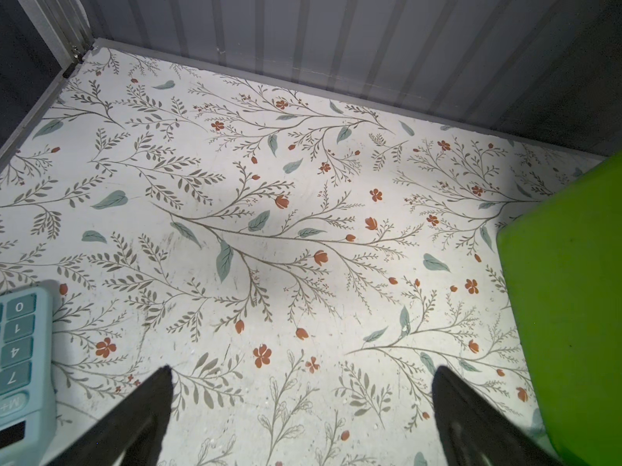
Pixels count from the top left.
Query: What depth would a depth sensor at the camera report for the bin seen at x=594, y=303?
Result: Depth: 22.1 centimetres.
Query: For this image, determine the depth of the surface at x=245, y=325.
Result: The depth is 23.6 centimetres.
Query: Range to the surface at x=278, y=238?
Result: 27.7 centimetres from the camera.
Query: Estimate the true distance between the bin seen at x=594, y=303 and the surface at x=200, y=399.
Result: Best guess: 32.7 centimetres.
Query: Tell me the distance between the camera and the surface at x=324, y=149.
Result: I'd say 33.9 centimetres.
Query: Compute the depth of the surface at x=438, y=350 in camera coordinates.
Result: I'd say 26.1 centimetres.
